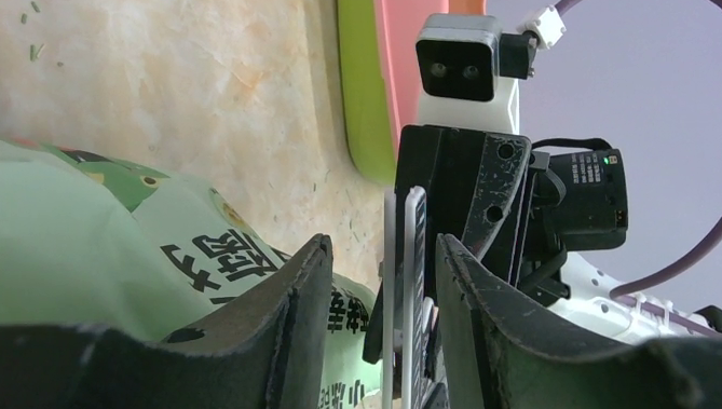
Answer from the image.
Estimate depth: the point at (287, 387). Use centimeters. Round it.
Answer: 8 centimetres from the camera.
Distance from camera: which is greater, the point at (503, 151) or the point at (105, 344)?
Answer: Looks like the point at (503, 151).
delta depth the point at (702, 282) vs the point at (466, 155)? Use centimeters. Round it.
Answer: Just about 56 centimetres.
